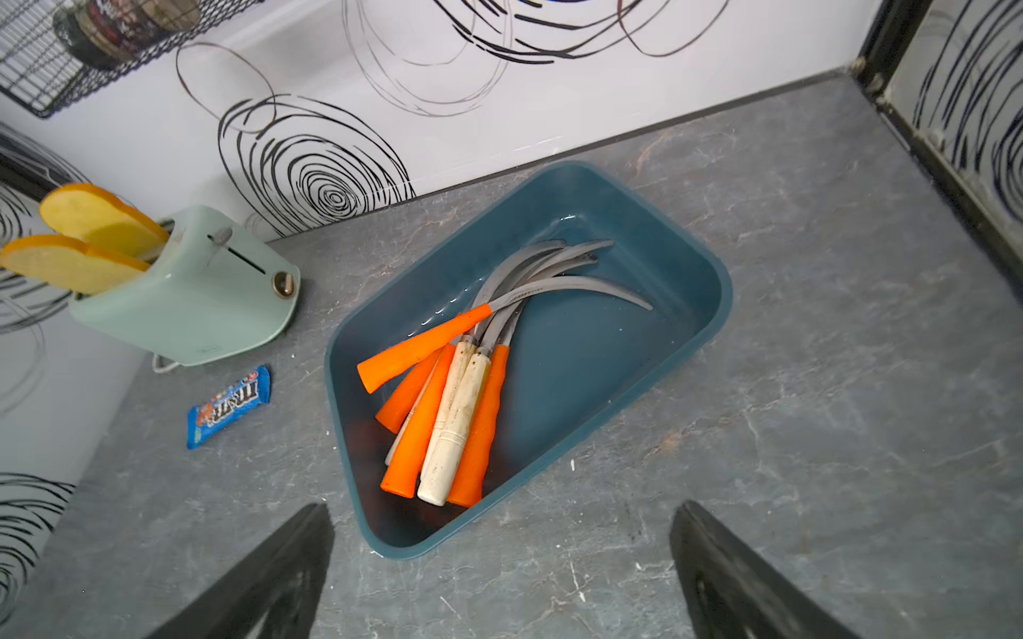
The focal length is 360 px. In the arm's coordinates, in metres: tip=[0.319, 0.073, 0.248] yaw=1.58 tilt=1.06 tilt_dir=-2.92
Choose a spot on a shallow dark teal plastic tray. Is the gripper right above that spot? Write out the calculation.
Shallow dark teal plastic tray: at (594, 349)
Going straight down, the gripper lands at: (606, 550)
Gap right in the image ≈ 0.012 m (as if seen from straight overhead; perspective puts the point's pixel left of the landing spot)
Gap up in the image ≈ 0.159 m
Image right, in the arm's axes = (cos(yaw), sin(yaw)) = (cos(1.58), sin(1.58)) = (-0.009, 1.000)
Image up, in the arm's axes = (-sin(yaw), cos(yaw)) = (-1.000, -0.009)
Move = gap right · image right + gap up · image up = 0.012 · (-0.009, 1.000) + 0.159 · (-1.000, -0.009) = (-0.159, 0.011) m
New position = tip + move = (0.319, 0.073) + (-0.159, 0.011) = (0.160, 0.084) m
Length of the move = √((-0.159)² + 0.011²) = 0.159 m
Lined up (within 0.02 m)? 0.159 ≥ 0.02, so no
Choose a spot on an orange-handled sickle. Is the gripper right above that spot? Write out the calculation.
Orange-handled sickle: at (406, 462)
Going straight down, the gripper lands at: (606, 550)
Gap right in the image ≈ -0.158 m
Gap up in the image ≈ 0.060 m
Image right, in the arm's axes = (cos(yaw), sin(yaw)) = (cos(1.58), sin(1.58)) = (-0.009, 1.000)
Image up, in the arm's axes = (-sin(yaw), cos(yaw)) = (-1.000, -0.009)
Move = gap right · image right + gap up · image up = -0.158 · (-0.009, 1.000) + 0.060 · (-1.000, -0.009) = (-0.059, -0.159) m
New position = tip + move = (0.319, 0.073) + (-0.059, -0.159) = (0.260, -0.086) m
Length of the move = √((-0.059)² + (-0.159)²) = 0.170 m
Lined up (within 0.02 m)? 0.170 ≥ 0.02, so no
